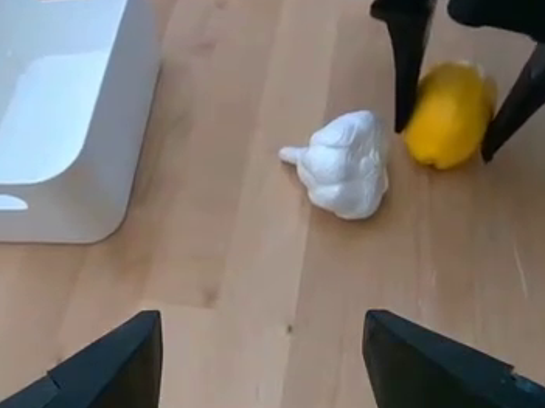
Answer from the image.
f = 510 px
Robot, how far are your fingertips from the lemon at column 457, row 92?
~0.240 m.

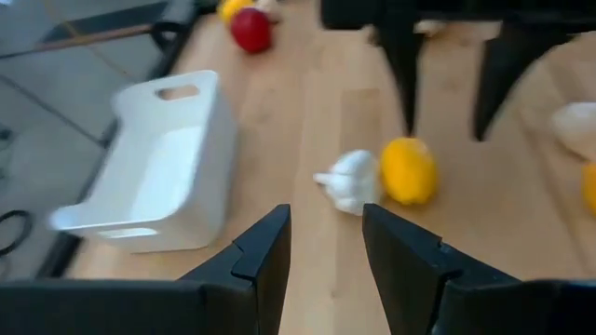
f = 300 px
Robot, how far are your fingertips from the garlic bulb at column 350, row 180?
~0.157 m.

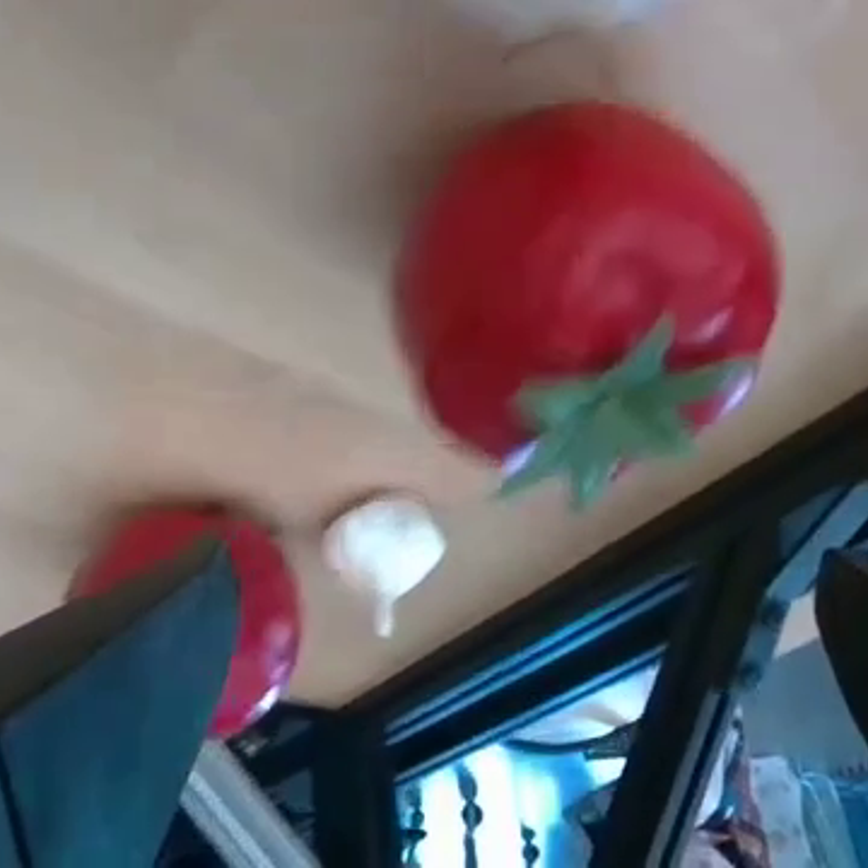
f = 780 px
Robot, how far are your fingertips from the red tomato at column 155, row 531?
~0.148 m.

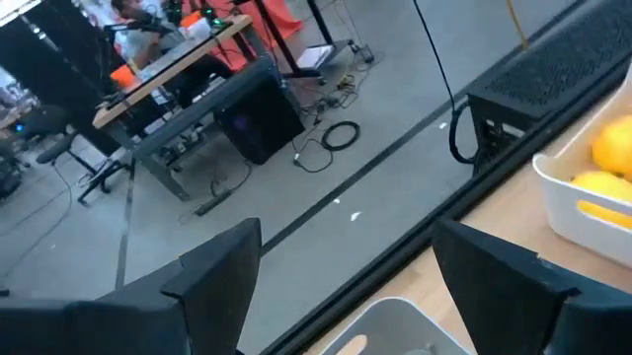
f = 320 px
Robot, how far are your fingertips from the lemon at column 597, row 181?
~0.265 m.

